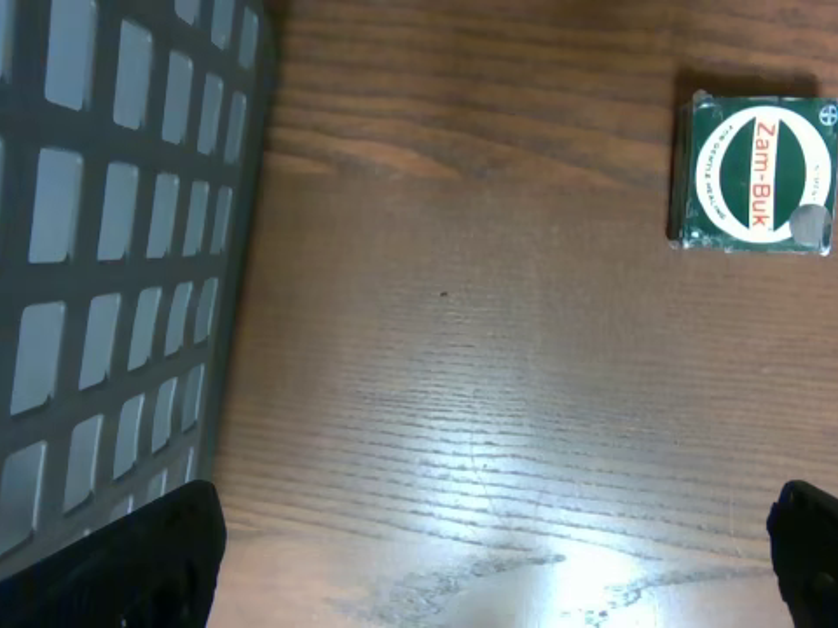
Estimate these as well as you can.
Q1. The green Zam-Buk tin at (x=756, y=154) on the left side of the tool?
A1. No.

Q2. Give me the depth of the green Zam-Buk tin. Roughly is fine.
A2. About 9 inches.

